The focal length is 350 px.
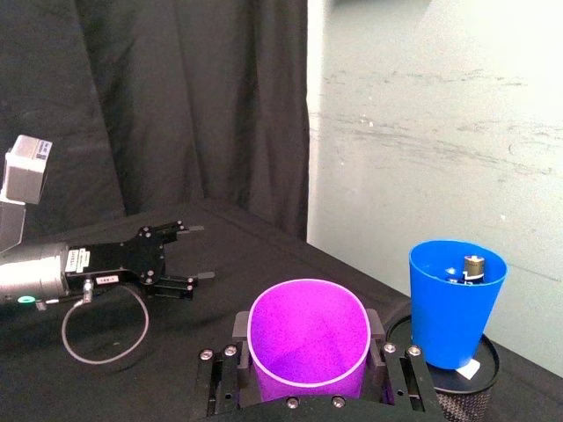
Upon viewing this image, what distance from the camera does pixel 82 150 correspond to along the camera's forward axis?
70.9cm

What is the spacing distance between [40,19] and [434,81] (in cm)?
74.1

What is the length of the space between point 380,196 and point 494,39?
39.7 cm

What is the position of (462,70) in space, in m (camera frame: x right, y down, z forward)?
(0.338, -0.263, 0.640)

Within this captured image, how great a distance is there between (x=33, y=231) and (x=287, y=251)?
21.18 inches

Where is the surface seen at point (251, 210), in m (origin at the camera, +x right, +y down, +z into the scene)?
(-0.086, -0.003, 1.003)

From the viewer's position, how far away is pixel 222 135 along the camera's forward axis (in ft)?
2.89

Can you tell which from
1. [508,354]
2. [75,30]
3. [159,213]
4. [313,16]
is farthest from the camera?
[313,16]

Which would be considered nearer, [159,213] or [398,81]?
[398,81]

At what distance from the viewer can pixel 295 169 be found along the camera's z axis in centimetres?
97.4

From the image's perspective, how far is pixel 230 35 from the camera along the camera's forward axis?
2.615 ft

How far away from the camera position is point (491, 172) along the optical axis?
2.119 ft

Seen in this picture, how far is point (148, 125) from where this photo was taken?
2.566ft

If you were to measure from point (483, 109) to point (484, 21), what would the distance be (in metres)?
0.15

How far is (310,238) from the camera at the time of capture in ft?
3.72

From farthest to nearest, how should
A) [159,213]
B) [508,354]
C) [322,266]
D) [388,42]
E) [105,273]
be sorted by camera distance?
[159,213] → [388,42] → [322,266] → [508,354] → [105,273]

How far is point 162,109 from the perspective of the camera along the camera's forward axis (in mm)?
786

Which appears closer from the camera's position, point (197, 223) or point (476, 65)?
point (476, 65)

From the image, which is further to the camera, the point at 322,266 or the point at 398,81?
the point at 398,81

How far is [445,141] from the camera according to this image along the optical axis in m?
0.70

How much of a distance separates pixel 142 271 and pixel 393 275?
695 mm

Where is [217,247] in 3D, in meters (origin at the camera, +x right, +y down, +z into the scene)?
(-0.120, 0.068, 0.657)

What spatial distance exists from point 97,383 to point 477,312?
377 millimetres
